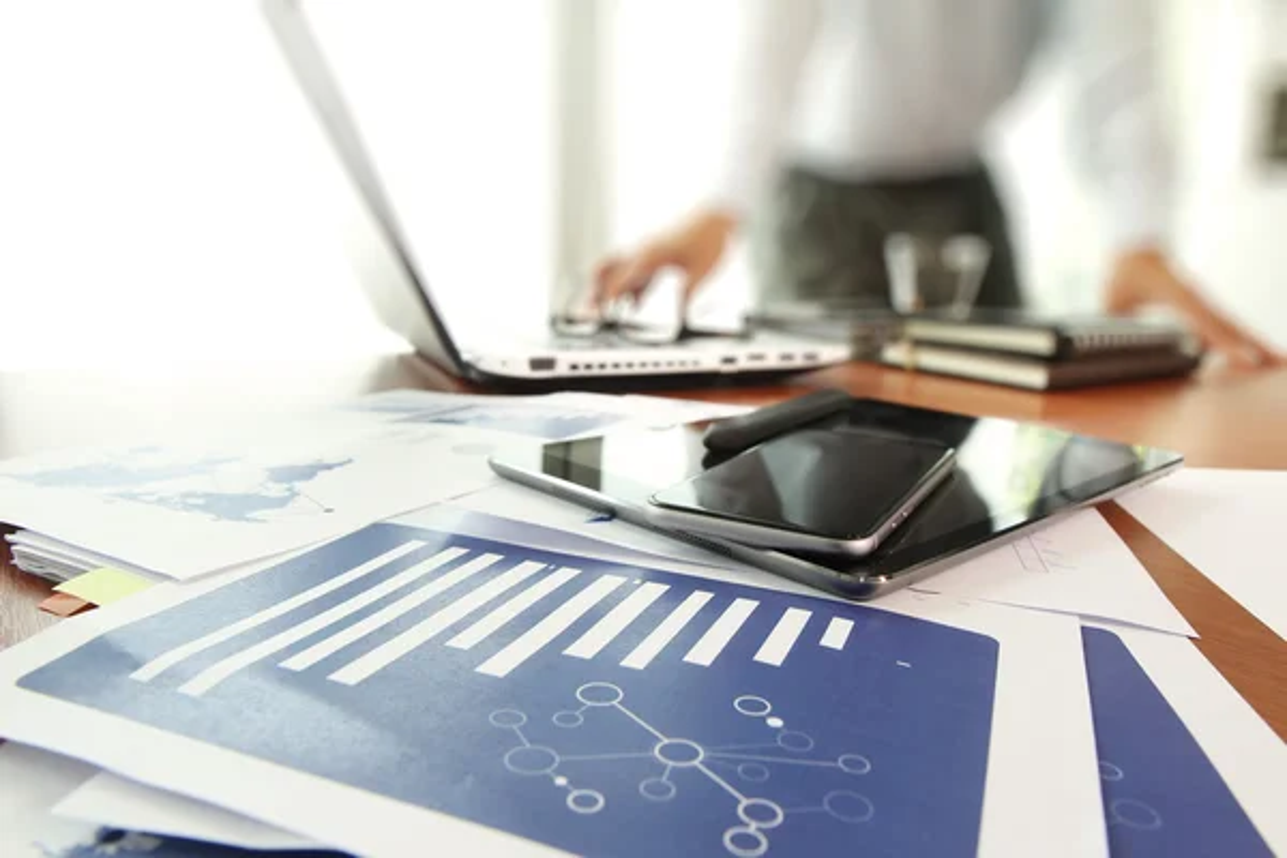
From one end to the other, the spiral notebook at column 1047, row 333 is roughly 0.22 meters.
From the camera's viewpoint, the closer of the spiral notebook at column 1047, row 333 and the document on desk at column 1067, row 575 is the document on desk.
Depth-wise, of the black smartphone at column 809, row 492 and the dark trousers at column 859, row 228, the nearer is the black smartphone.
